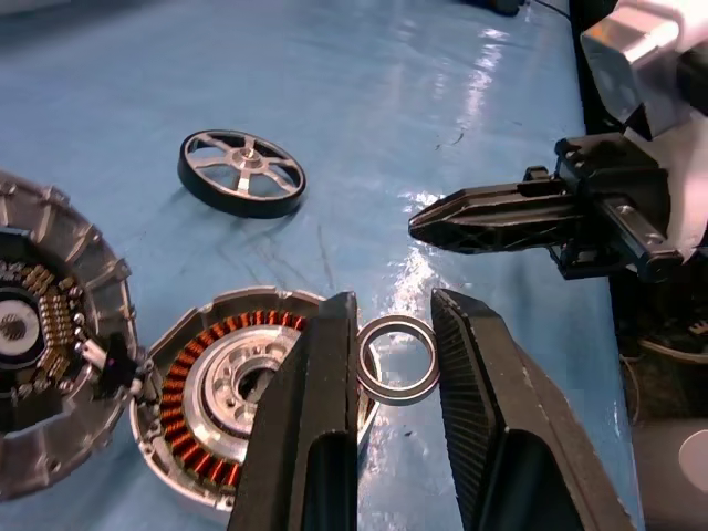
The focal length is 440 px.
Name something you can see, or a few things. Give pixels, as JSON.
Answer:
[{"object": "thin metal ring", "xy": [398, 358]}]

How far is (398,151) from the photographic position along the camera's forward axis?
0.37m

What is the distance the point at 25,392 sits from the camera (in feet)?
0.41

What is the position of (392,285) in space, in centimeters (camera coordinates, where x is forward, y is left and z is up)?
(25.5, -2.2, -1.0)

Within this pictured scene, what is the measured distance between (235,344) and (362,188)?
0.18m

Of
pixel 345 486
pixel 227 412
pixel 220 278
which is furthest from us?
pixel 220 278

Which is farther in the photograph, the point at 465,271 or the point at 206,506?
the point at 465,271

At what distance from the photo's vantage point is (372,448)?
0.19m

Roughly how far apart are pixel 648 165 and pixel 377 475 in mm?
162

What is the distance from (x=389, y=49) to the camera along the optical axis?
56.1cm

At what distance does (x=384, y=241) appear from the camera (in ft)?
0.93

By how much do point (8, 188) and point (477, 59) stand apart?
0.58 m

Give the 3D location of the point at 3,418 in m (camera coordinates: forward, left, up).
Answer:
(0.116, 0.095, -0.041)

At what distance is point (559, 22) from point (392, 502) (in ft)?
2.88

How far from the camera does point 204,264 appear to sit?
25.3 centimetres

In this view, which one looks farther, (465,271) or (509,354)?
(465,271)

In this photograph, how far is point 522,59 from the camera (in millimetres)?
600

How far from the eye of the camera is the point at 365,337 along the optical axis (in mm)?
104
